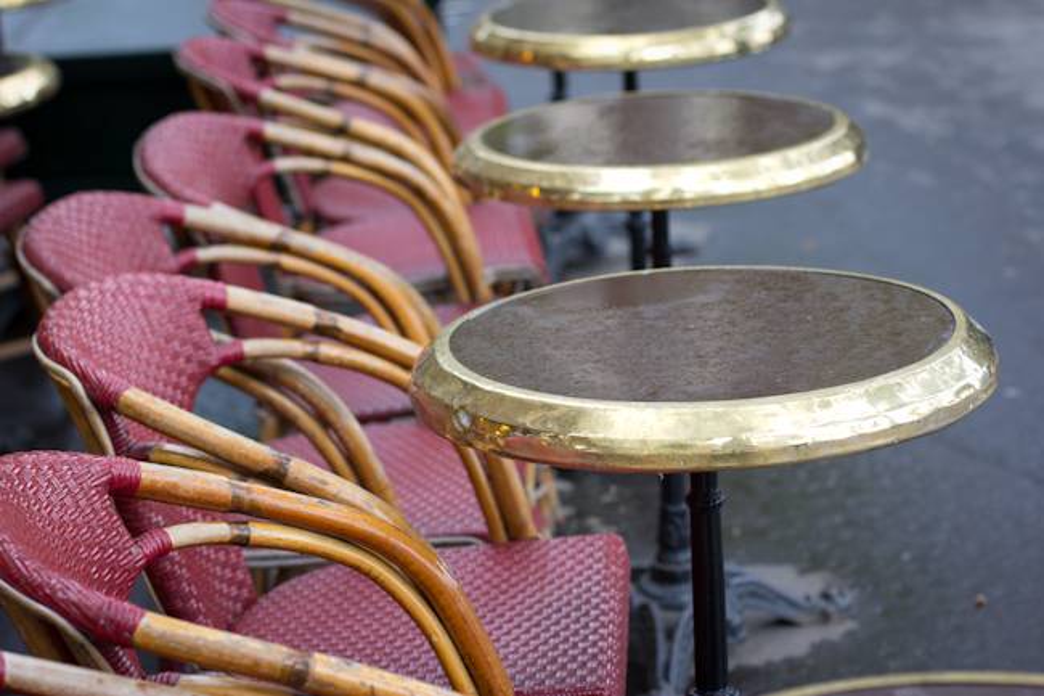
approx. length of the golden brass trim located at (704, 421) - 59 centimetres
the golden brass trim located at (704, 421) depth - 184 centimetres
